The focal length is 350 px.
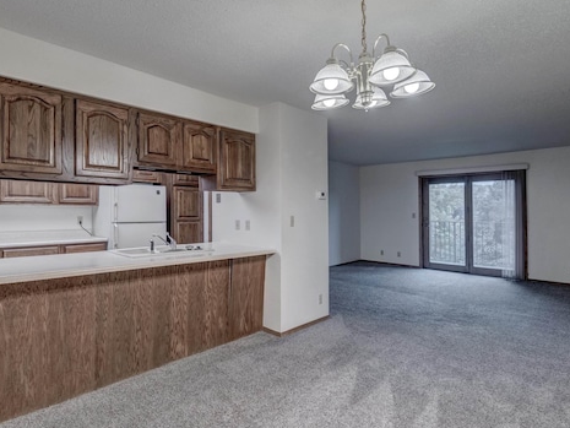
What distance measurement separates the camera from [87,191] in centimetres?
493

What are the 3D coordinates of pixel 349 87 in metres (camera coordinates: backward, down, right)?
(-1.83, -0.64, 0.32)

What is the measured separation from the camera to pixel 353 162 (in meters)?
7.87

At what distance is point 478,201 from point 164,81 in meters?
6.19

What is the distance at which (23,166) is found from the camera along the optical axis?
2.17 meters

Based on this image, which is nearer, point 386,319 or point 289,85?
point 289,85

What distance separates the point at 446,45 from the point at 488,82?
37.6 inches

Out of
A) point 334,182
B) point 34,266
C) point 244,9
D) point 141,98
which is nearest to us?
point 244,9

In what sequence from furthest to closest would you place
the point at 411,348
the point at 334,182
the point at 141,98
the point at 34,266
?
the point at 334,182, the point at 411,348, the point at 141,98, the point at 34,266

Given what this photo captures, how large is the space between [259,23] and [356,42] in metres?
0.66

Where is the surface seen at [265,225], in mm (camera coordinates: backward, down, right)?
(-3699, 115, -217)

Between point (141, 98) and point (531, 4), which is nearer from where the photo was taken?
point (531, 4)

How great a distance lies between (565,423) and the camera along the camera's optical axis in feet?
7.30

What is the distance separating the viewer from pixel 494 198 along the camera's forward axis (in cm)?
676

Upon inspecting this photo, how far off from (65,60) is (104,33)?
0.45 metres

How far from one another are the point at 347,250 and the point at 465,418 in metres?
5.86

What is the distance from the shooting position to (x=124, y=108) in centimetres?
268

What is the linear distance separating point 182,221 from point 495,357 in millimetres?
4459

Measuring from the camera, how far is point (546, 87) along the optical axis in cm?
328

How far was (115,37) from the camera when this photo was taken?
218 centimetres

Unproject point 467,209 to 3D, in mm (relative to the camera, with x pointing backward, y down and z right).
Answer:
(-7045, -95, 3465)

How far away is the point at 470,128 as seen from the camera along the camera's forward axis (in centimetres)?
473

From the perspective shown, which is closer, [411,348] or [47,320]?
[47,320]
